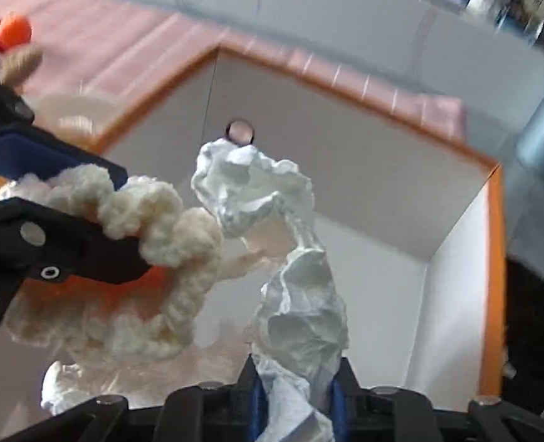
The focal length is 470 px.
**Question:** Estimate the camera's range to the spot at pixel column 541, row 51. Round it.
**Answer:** 130 cm.

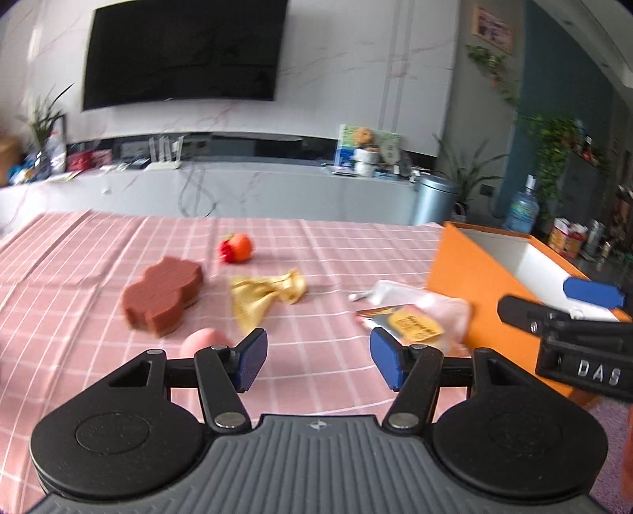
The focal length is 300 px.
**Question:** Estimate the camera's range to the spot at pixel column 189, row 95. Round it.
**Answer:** 131 cm.

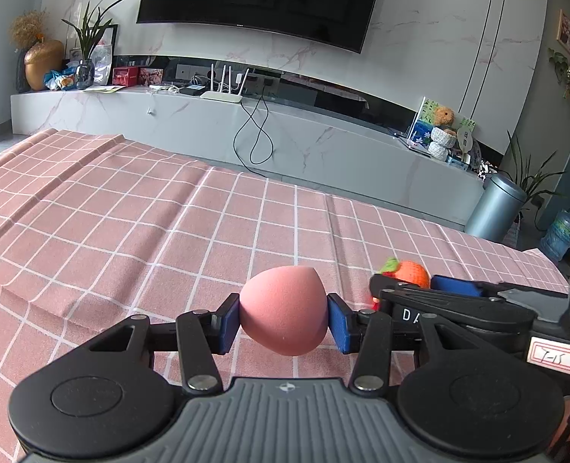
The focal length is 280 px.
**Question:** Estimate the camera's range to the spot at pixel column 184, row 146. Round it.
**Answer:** 132 cm.

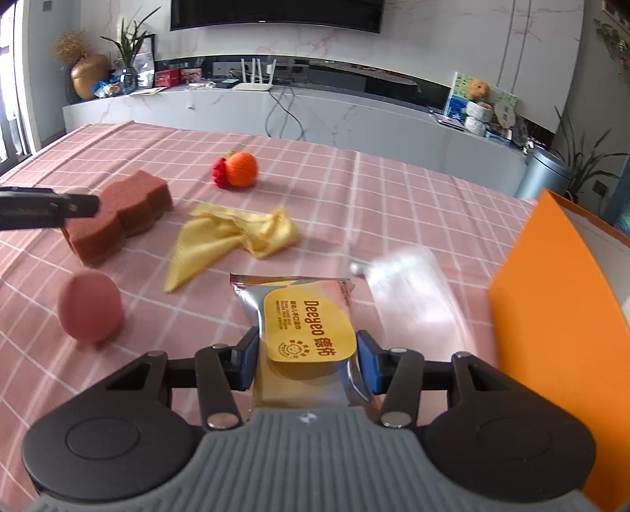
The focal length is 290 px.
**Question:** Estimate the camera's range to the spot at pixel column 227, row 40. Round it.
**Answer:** 131 cm.

